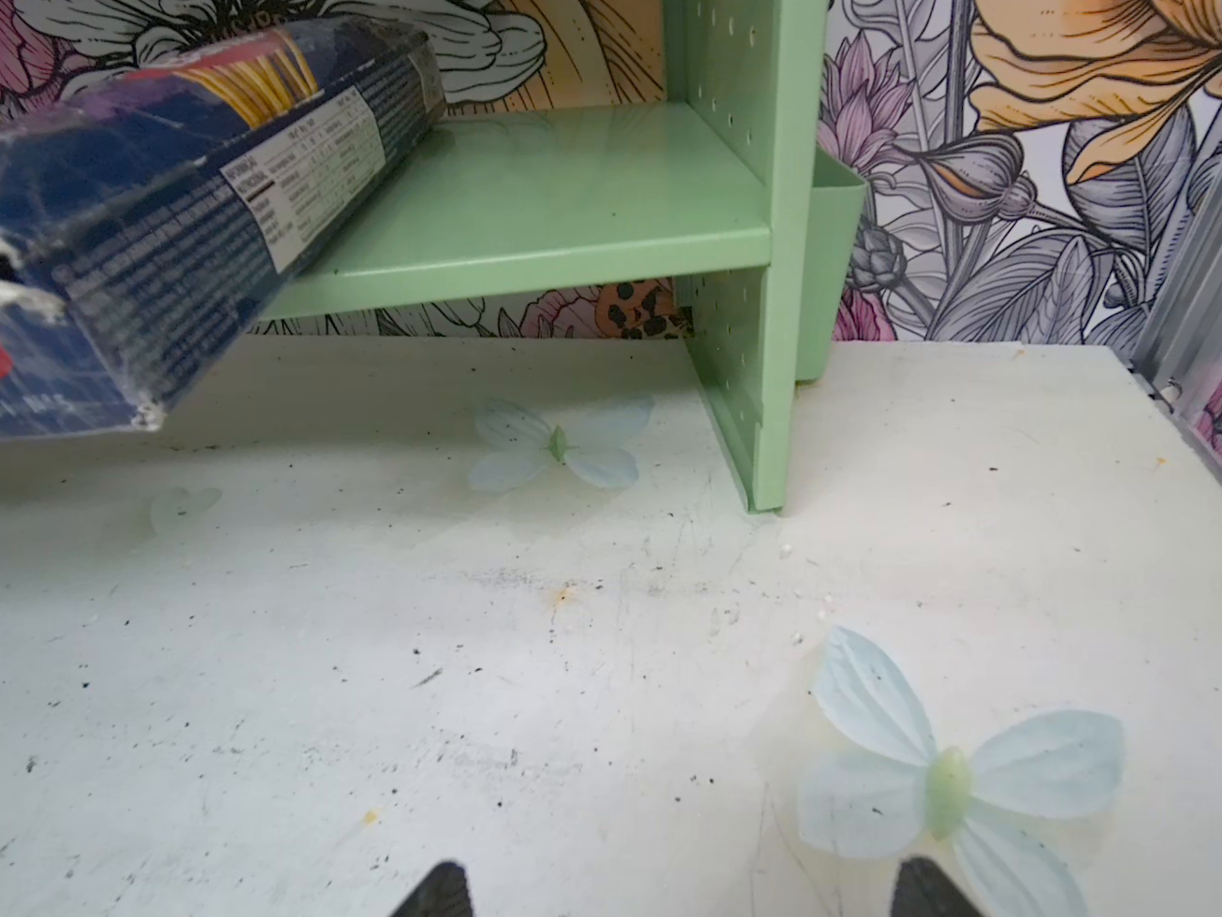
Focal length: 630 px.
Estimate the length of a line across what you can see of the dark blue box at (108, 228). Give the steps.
Physical size ≈ 6.8 cm
Edges: (59, 106), (179, 402)
Size in the image = √((179 − 59)² + (402 − 106)²) = 319 px
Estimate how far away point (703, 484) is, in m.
0.32
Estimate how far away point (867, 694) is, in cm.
23.1
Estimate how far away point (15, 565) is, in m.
0.29
